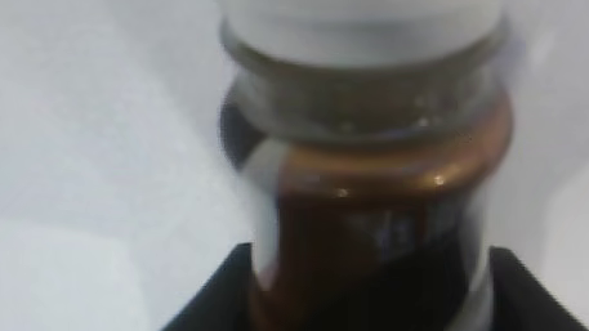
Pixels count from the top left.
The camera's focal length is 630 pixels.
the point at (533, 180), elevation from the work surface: 0 millimeters
